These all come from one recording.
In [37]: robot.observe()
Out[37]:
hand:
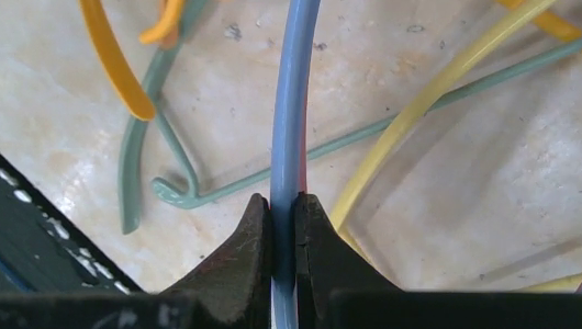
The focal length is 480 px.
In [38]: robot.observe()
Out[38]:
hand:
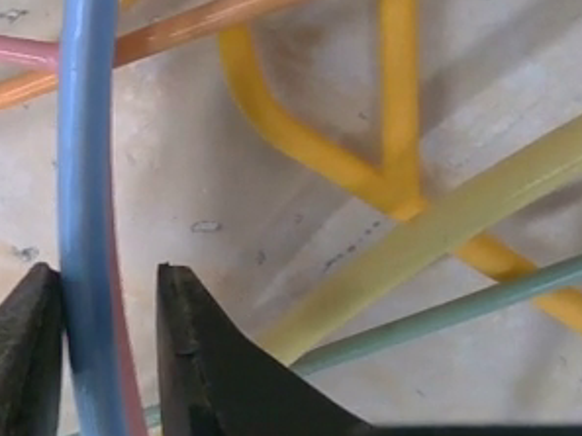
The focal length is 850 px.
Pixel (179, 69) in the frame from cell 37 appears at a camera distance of 24 cm.
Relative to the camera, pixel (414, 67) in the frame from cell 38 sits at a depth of 16 cm.
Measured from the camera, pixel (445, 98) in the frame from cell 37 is 20 cm away.
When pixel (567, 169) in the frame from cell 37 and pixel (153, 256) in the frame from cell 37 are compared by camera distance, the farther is pixel (153, 256) in the frame from cell 37.
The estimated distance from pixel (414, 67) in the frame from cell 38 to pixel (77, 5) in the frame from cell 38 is 7 cm.
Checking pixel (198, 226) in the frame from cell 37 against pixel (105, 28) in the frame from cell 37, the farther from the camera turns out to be pixel (198, 226) in the frame from cell 37.
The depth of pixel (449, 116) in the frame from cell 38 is 17 cm.
